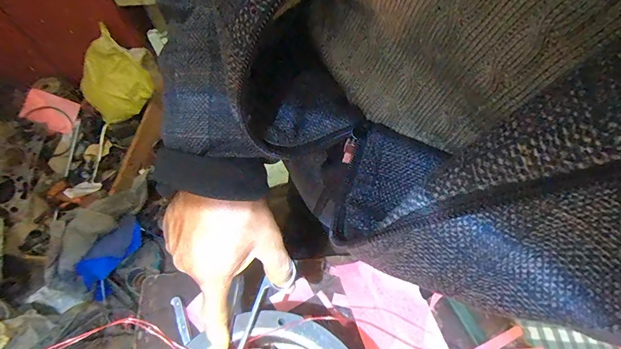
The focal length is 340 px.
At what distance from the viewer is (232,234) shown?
0.266 m

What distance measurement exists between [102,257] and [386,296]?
34.87 inches

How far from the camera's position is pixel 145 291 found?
0.695 metres

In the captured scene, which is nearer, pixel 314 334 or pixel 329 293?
pixel 314 334

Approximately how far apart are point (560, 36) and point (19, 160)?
73.80 inches

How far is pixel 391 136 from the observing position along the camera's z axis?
220 millimetres

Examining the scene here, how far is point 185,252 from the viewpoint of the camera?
271 mm

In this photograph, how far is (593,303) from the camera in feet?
0.375

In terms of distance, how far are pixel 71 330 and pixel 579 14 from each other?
1.224 m

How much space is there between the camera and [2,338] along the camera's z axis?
835mm

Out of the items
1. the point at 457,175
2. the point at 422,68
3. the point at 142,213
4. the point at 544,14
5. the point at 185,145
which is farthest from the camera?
the point at 142,213

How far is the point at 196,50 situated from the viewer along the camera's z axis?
0.241 meters

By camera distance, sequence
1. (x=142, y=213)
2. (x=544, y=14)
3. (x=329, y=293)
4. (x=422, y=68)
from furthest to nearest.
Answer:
(x=142, y=213)
(x=329, y=293)
(x=422, y=68)
(x=544, y=14)

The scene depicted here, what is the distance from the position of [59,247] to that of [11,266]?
0.485 m

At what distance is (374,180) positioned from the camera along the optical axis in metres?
0.206

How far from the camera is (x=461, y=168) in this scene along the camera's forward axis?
0.103 m

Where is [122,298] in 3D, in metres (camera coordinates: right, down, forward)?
(-0.648, 0.428, 1.156)

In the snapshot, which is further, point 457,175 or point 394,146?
point 394,146

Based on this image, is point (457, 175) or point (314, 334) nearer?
point (457, 175)

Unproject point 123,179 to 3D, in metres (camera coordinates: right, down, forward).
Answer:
(-0.726, 0.020, 1.303)

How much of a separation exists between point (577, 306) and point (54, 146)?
74.29 inches

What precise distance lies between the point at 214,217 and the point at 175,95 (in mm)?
96

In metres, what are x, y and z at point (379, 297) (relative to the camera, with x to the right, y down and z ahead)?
(0.134, 0.241, 0.656)
